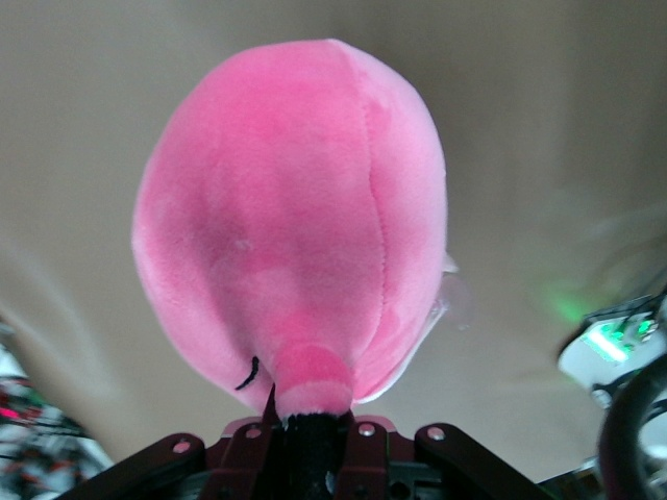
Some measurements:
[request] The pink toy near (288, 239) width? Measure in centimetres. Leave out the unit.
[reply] 11.8
